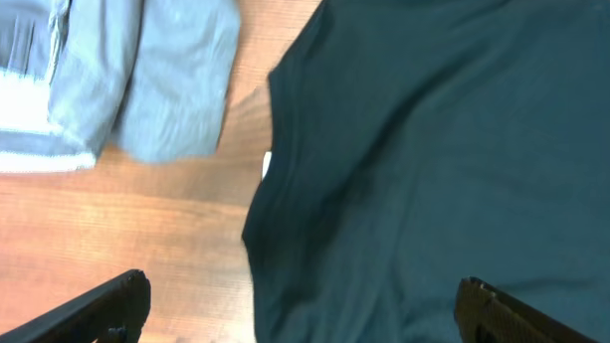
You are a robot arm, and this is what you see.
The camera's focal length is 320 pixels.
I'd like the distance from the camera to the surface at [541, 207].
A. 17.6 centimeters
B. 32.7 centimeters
B
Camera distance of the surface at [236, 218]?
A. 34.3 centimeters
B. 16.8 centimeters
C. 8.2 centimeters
A
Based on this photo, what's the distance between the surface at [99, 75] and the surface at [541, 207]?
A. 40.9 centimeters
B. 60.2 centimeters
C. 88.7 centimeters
A
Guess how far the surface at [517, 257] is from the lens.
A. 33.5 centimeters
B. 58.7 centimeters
A
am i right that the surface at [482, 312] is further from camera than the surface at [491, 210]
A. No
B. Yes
A
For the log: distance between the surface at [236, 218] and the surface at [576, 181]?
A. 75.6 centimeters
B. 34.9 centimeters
B
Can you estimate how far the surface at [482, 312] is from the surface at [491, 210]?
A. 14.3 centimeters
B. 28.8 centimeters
B
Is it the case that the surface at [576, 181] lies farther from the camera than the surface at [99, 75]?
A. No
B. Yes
B
